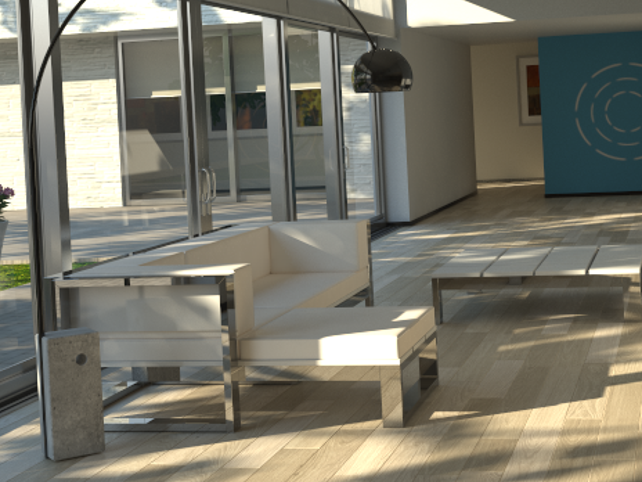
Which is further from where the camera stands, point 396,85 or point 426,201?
point 426,201

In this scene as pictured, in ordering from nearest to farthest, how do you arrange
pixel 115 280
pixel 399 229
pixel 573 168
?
pixel 115 280 < pixel 399 229 < pixel 573 168

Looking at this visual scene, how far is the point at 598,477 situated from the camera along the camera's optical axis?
13.8ft

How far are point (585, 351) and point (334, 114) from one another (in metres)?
5.69

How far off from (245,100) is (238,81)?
0.19m

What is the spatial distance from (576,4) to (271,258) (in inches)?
271

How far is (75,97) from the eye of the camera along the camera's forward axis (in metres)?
6.50

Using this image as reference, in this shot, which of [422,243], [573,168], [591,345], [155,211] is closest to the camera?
[591,345]

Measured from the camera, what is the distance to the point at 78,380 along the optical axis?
491 cm

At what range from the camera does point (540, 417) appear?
198 inches

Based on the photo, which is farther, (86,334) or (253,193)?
(253,193)

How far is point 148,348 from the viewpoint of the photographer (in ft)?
17.4

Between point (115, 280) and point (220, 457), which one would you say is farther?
point (115, 280)

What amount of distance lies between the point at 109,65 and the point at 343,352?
2.64 m

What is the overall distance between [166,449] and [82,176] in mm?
2085

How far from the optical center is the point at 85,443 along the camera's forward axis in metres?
4.94

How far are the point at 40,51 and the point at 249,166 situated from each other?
301 centimetres

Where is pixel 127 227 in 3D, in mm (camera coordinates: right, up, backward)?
(-1088, 81, -7097)

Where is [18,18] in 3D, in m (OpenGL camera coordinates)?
(-1.49, 1.10, -6.14)

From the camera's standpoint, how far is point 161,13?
298 inches

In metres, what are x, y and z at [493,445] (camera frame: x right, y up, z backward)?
(0.65, -0.77, -4.69)

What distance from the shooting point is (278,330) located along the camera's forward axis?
5.32m

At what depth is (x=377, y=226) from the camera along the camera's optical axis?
13.3 m
